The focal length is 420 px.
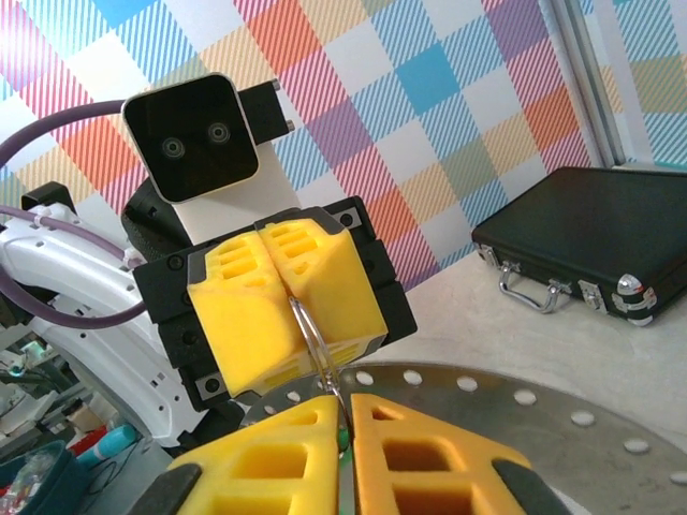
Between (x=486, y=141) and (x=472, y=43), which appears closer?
(x=472, y=43)

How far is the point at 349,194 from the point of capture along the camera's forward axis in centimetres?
75.2

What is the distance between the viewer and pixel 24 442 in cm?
112.1

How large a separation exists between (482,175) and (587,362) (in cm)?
42.5

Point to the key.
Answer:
[342,436]

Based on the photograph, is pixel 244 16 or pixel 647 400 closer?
pixel 647 400

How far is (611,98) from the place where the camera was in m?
0.727

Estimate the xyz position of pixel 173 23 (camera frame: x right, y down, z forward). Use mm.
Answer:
(-249, -356, 631)

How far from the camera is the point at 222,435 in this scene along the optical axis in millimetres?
471

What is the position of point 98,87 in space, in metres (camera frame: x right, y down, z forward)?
(-0.369, -0.264, 0.642)

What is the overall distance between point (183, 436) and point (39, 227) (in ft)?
0.823

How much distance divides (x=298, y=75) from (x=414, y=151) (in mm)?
235

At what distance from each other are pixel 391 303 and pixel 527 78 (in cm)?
71.9

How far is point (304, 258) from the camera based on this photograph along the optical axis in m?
0.118

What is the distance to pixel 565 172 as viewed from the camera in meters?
0.678

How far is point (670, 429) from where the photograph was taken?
13.86 inches

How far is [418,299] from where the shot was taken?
72.2cm

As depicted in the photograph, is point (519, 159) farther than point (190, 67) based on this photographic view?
Yes

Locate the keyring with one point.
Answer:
[305,326]
